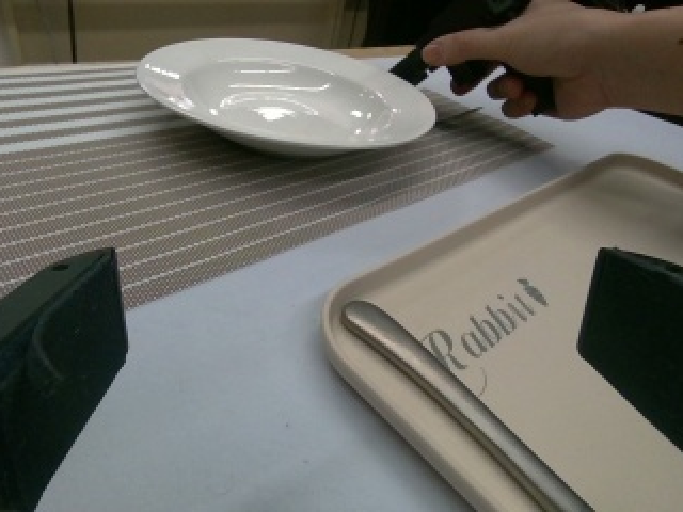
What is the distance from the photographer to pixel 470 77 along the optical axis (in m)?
0.40

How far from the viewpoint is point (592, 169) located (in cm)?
38.0

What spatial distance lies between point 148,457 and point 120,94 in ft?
1.00

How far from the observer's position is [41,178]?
0.786 feet

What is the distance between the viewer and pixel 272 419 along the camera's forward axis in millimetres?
158

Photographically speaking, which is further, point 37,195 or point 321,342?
point 37,195

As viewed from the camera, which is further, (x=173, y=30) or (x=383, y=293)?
(x=173, y=30)

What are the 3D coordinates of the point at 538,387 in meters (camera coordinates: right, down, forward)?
(0.079, 0.053, 0.194)

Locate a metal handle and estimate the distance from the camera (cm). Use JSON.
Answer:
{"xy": [447, 393], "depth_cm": 17.4}

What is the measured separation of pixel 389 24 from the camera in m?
1.56

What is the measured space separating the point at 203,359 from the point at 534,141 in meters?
0.38

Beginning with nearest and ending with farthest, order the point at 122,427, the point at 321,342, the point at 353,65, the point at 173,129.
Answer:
the point at 122,427 → the point at 321,342 → the point at 173,129 → the point at 353,65

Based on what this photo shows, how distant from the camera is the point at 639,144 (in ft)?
1.62

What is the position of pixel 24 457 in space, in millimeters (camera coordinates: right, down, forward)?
(-42, 27, 58)

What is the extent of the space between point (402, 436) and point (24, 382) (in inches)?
4.97

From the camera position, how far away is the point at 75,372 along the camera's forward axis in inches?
2.76

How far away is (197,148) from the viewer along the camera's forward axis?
11.88 inches

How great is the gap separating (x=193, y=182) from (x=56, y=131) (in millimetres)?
104
